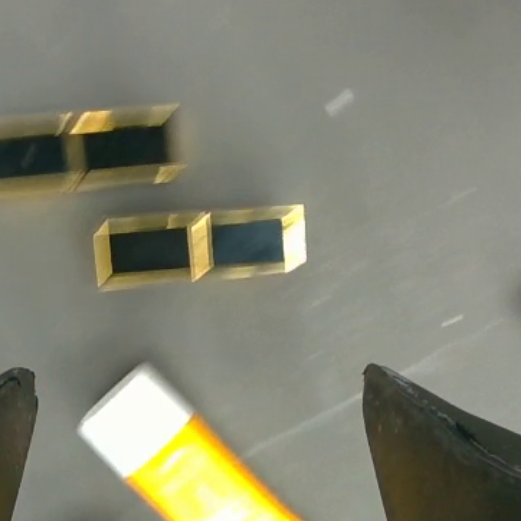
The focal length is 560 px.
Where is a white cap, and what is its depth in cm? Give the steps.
Position in the image: (143, 413)
Endpoints: (100, 455), (169, 386)
Size in the image = √((169 - 100)² + (455 - 386)²) = 98 px
Actual size ≈ 3.7 cm
Depth = focal length · actual size / size in the image = 560 · 3.7 / 98 = 21.1 cm
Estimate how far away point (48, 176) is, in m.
0.199
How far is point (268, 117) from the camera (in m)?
0.228
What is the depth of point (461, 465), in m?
0.091
